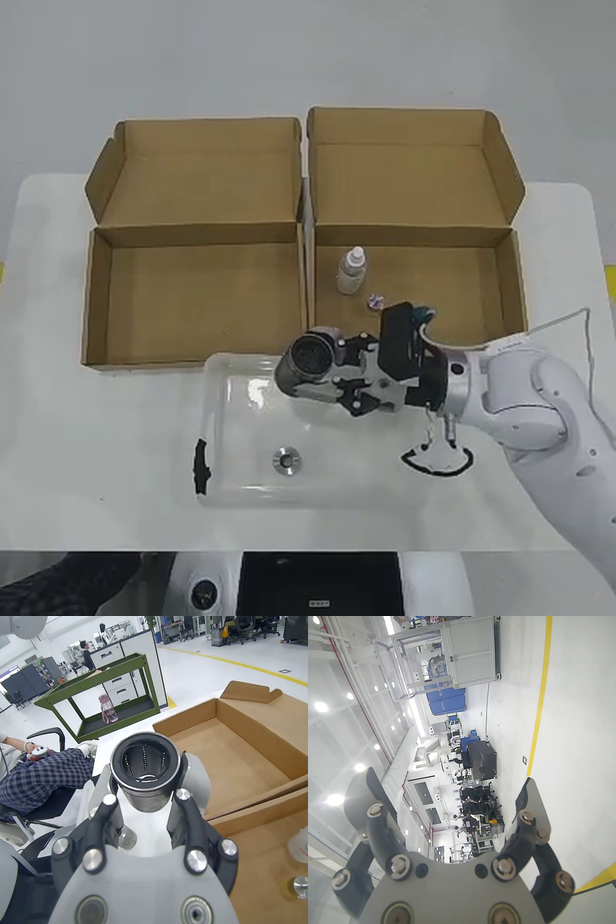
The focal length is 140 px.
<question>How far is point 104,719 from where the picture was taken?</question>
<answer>roughly 111.3 centimetres</answer>
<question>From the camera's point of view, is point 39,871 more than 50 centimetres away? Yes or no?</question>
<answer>yes</answer>
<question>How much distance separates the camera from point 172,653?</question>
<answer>roughly 425.4 centimetres</answer>
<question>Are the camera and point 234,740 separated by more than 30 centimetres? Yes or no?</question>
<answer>yes</answer>
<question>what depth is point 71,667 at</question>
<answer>roughly 487.2 centimetres</answer>
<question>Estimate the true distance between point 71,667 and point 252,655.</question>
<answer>roughly 583.6 centimetres</answer>
